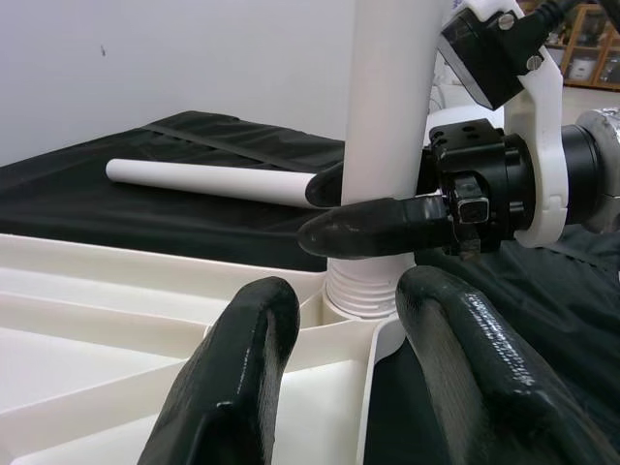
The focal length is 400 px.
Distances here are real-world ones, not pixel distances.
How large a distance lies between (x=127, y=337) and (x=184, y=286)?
0.161 feet

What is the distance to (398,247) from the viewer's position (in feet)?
0.551

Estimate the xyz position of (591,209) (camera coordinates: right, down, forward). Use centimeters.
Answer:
(12.5, -1.2, 17.3)

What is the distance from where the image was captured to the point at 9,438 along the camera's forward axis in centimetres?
15.1

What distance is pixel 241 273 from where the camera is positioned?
232mm

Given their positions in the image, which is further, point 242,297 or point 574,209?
point 574,209

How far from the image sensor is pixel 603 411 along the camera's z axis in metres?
0.190

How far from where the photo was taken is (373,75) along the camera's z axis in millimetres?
161

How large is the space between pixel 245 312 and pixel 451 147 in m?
0.136

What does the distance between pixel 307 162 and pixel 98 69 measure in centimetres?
28.6

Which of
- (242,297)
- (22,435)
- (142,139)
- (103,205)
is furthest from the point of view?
(142,139)

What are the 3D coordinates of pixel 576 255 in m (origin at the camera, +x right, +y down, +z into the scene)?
(0.200, 0.015, 0.294)

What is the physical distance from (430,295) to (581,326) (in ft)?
0.673

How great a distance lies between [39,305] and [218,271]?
0.095 m

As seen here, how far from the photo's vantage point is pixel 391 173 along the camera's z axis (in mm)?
175

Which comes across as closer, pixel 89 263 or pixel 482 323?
pixel 482 323

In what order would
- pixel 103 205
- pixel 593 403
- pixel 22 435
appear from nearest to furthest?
pixel 22 435 → pixel 593 403 → pixel 103 205

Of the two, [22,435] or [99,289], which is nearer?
[22,435]

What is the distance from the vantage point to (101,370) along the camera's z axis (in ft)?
0.625

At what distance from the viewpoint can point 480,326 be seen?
68 mm

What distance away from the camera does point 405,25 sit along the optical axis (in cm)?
14.8

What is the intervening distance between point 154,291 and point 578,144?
0.793 feet

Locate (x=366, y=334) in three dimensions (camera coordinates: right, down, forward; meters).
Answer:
(0.027, 0.049, 0.194)
